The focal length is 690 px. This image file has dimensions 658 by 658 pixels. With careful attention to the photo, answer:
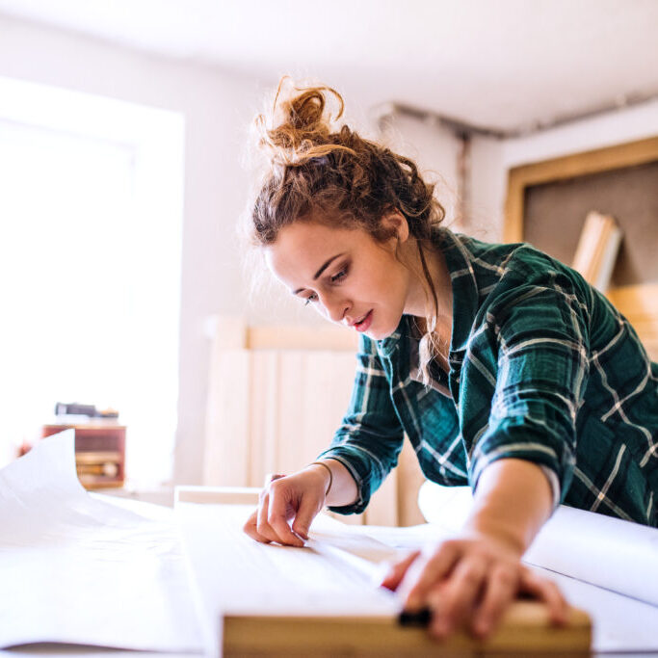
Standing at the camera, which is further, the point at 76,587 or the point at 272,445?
the point at 272,445

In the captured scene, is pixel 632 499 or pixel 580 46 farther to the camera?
pixel 580 46

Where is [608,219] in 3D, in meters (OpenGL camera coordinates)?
(1.09, 0.43, -2.71)

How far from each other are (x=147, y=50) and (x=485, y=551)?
7.53 feet

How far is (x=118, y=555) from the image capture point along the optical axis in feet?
2.69

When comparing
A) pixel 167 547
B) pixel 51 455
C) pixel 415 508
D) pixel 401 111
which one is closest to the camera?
pixel 167 547

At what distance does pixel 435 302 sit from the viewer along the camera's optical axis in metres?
0.96

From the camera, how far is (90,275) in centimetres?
254

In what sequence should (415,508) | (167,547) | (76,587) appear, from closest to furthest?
(76,587) → (167,547) → (415,508)

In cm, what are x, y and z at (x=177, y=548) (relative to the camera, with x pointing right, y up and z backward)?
(-19, -27, -86)

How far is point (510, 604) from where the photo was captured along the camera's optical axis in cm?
39

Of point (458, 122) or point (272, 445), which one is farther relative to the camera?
point (458, 122)

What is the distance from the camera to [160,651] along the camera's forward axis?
1.71 feet

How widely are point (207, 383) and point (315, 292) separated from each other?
60.5 inches

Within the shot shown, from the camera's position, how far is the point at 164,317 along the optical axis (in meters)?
2.46

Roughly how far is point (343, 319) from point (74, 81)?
1712 millimetres

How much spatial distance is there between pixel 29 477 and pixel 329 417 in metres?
1.08

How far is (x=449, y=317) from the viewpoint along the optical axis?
98cm

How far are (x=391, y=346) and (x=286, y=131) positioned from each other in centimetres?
36

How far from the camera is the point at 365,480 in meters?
1.07

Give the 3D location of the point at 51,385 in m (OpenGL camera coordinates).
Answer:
(-0.97, -0.20, -2.42)

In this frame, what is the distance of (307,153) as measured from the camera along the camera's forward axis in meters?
0.93

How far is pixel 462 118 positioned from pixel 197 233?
1300 millimetres
